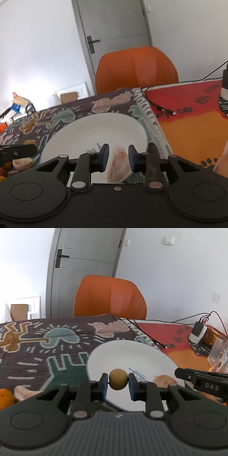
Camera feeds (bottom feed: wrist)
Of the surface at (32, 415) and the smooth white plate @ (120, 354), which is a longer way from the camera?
The smooth white plate @ (120, 354)
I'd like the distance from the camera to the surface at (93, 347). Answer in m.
0.346 metres
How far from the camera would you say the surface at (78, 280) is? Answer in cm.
146.0 centimetres
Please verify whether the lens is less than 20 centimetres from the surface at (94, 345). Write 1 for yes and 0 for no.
0
